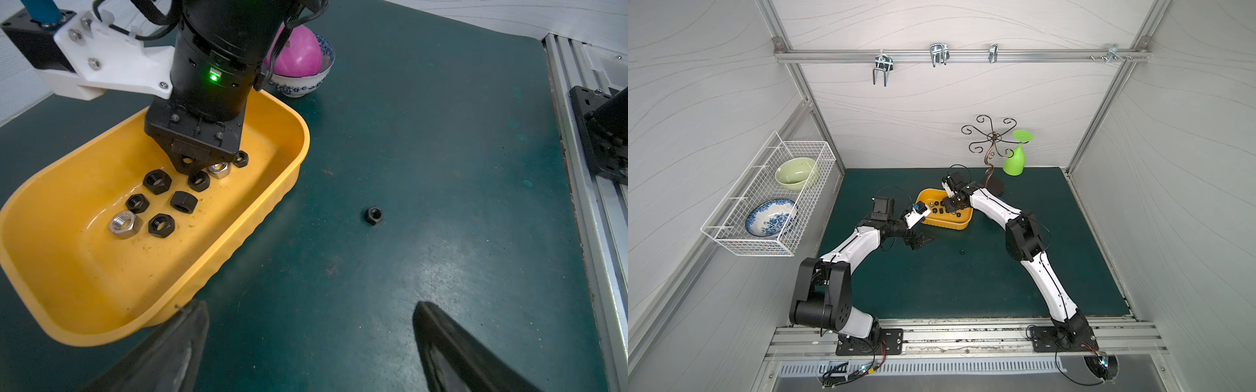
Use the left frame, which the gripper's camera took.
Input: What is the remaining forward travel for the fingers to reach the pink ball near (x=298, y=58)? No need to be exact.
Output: The pink ball near (x=298, y=58): 26 centimeters.
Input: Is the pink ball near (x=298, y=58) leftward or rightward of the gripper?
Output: Going by the photo, left.
